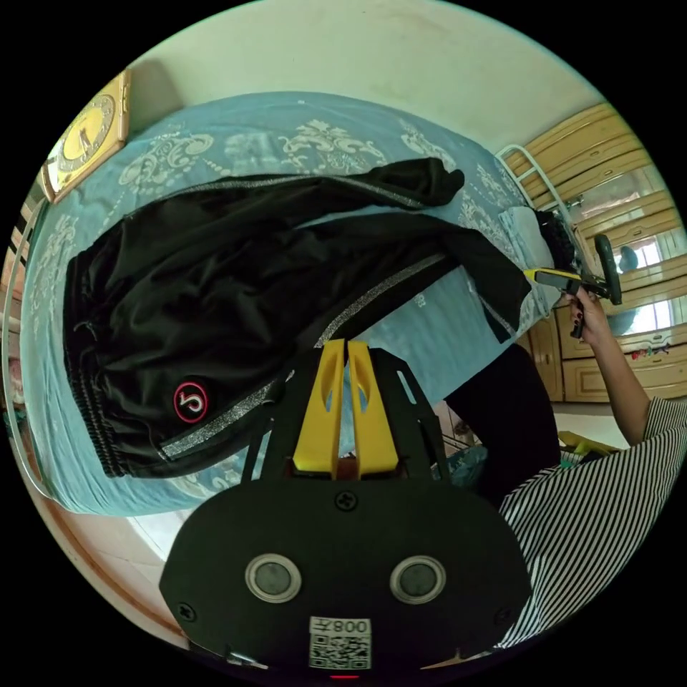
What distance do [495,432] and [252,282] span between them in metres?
0.48

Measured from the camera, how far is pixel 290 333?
0.22 m

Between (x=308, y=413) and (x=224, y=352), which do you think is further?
(x=224, y=352)

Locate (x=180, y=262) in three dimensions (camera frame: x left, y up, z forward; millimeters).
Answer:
(188, 98, 168)

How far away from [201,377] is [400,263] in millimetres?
295

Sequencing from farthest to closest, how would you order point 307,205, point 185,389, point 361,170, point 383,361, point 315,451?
point 361,170
point 307,205
point 185,389
point 383,361
point 315,451

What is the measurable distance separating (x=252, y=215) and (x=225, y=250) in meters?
0.05

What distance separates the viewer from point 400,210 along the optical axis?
0.966ft

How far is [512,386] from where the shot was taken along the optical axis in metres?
0.33

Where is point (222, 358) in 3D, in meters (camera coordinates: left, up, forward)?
(0.132, -0.010, 0.189)

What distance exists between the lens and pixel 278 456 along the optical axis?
0.06 m

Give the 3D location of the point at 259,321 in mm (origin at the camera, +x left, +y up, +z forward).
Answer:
(95, 30, 206)

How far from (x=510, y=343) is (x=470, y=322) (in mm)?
172

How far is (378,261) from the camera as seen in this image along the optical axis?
264 mm

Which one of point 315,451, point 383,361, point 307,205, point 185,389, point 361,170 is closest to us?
point 315,451

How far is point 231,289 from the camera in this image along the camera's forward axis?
7.77 inches

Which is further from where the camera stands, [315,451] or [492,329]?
[492,329]

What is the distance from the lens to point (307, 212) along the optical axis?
0.23 meters

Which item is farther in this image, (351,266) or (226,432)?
(351,266)

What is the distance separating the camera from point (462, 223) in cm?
35.8

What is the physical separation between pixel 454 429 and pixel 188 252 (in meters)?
1.15

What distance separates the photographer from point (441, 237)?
0.30m
